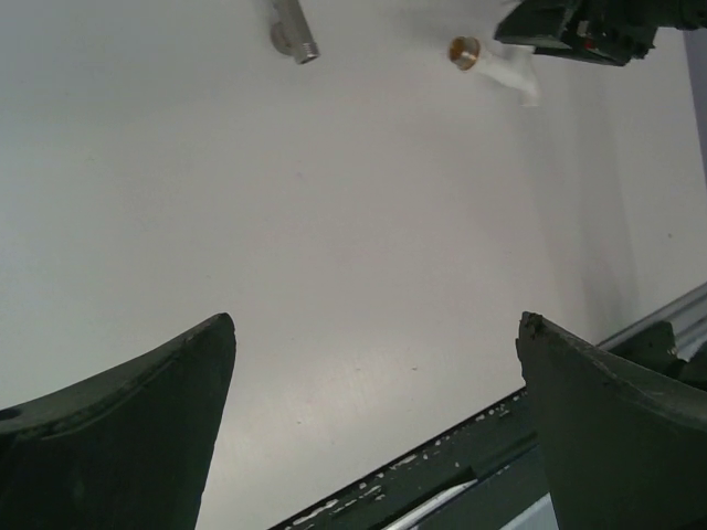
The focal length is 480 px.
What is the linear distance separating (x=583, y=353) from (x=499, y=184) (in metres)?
0.389

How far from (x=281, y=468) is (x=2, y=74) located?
325mm

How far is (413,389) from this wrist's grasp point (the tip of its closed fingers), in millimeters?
295

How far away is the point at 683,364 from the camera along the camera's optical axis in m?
0.509

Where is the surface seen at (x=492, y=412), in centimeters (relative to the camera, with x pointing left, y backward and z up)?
(-13.8, -46.1, -14.6)

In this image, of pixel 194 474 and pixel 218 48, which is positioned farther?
pixel 218 48

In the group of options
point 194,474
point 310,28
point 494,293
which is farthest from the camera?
point 494,293

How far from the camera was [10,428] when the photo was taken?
6.6 centimetres

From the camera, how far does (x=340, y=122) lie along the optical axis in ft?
1.290

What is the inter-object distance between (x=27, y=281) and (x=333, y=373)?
0.722 feet

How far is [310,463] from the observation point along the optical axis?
0.384m

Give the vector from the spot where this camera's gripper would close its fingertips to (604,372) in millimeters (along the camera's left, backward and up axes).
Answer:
(-43, 58, -3)

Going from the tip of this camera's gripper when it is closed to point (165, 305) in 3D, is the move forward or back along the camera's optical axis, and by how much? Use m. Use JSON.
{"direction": "forward", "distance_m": 0.189}

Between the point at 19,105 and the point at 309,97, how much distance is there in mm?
192

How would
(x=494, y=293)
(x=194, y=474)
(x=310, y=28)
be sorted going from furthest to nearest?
(x=494, y=293), (x=310, y=28), (x=194, y=474)

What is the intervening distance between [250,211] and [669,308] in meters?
0.546

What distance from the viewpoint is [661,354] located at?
0.563 metres

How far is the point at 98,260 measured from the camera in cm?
32.2

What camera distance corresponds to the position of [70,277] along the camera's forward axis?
31.5cm

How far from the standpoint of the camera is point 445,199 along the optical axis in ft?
1.436

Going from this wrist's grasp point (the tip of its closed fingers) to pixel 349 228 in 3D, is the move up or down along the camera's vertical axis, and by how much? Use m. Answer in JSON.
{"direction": "up", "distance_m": 0.049}

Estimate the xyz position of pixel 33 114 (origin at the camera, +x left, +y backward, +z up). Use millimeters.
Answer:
(199, -307, 94)

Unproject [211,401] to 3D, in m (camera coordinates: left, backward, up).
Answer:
(0.038, -0.130, -0.037)

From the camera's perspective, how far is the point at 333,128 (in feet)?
1.282

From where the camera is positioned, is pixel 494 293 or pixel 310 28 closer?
pixel 310 28

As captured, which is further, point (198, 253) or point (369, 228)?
point (369, 228)

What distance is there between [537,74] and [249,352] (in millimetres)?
400
